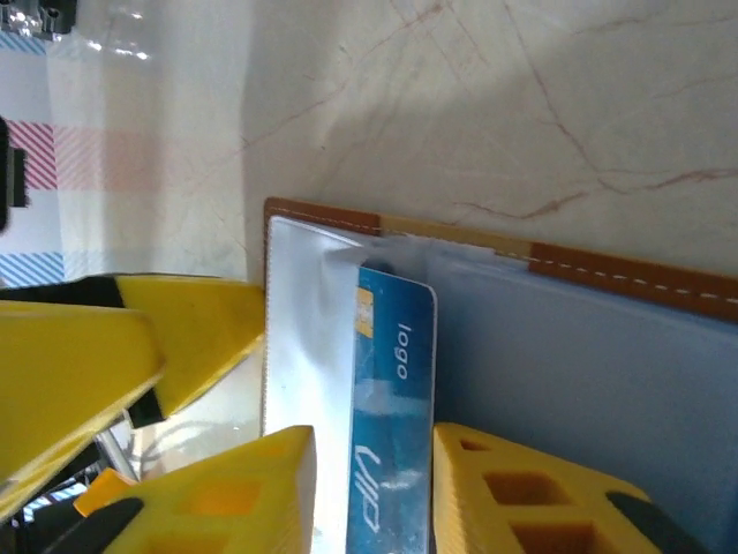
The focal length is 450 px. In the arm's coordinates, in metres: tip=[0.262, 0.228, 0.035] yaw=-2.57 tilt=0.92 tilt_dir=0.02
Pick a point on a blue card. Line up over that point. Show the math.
Blue card: pixel (392, 382)
Where the gripper would land: (384, 444)
Gap right in the image ≈ 0.002 m
Gap up in the image ≈ 0.014 m
Image right, in the arm's axes = (cos(yaw), sin(yaw)) = (cos(-2.57), sin(-2.57)) = (-0.841, -0.541)
Image up, in the arm's axes = (-sin(yaw), cos(yaw)) = (0.541, -0.841)
Move = gap right × image right + gap up × image up = 0.002 × (-0.841, -0.541) + 0.014 × (0.541, -0.841) = (0.006, -0.013) m
Goal = tip + move = (0.262, 0.228) + (0.006, -0.013) = (0.268, 0.215) m
Distance to move = √(0.006² + (-0.013)²) = 0.014 m
Lined up before the move (within 0.02 m)? 0.014 < 0.02, so yes
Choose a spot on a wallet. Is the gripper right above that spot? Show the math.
Wallet: pixel (623, 278)
Where the gripper would land: (384, 444)
Gap right in the image ≈ 0.041 m
Gap up in the image ≈ 0.036 m
Image right, in the arm's axes = (cos(yaw), sin(yaw)) = (cos(-2.57), sin(-2.57)) = (-0.841, -0.541)
Image up, in the arm's axes = (-sin(yaw), cos(yaw)) = (0.541, -0.841)
Move = gap right × image right + gap up × image up = 0.041 × (-0.841, -0.541) + 0.036 × (0.541, -0.841) = (-0.015, -0.052) m
Goal = tip + move = (0.262, 0.228) + (-0.015, -0.052) = (0.247, 0.176) m
Distance to move = √((-0.015)² + (-0.052)²) = 0.054 m
Lined up (within 0.02 m)? 0.054 ≥ 0.02, so no
